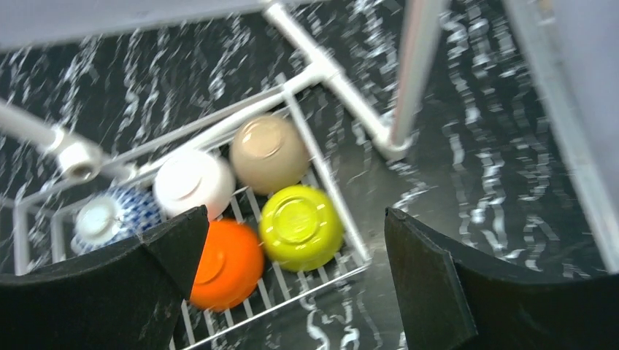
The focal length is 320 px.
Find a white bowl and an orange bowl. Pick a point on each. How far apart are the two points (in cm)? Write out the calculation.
White bowl: pixel (194, 182), depth: about 40.9 cm
Orange bowl: pixel (231, 267), depth: about 36.8 cm
Offset across the image: about 11.4 cm
Depth offset = 40.9 - 36.8 = 4.1 cm
Distance = sqrt(offset across the image^2 + depth offset^2) = sqrt(11.4^2 + 4.1^2) = 12.1 cm
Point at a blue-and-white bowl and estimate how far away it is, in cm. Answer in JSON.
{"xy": [121, 211], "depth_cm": 41.6}
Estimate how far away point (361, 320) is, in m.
0.415
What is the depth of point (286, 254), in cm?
37.0
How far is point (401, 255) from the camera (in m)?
0.121
